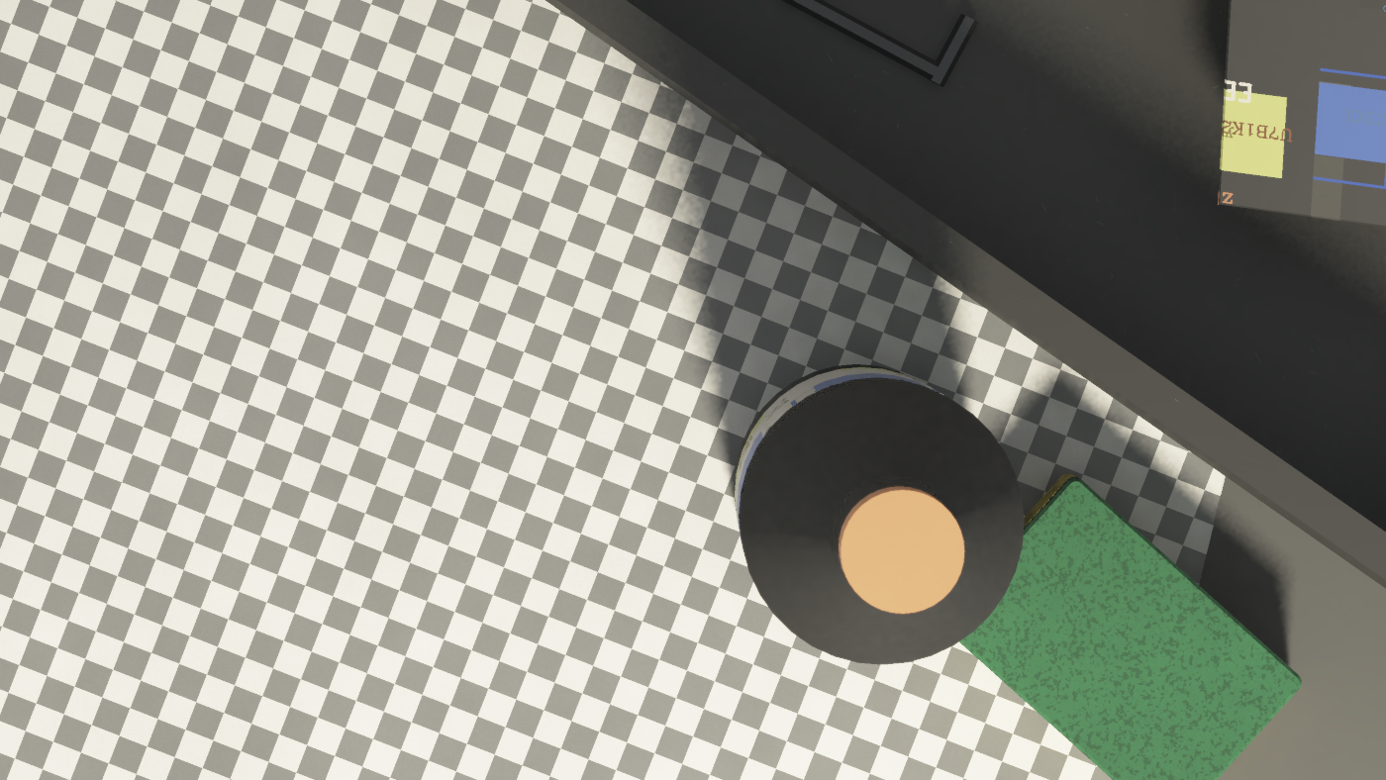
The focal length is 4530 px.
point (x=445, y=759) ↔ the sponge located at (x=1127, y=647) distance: 0.21 meters.
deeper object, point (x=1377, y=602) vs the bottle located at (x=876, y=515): Point (x=1377, y=602).
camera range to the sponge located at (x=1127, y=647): 1.37 meters.
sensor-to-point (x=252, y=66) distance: 1.39 meters.
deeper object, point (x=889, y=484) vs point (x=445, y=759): Point (x=445, y=759).
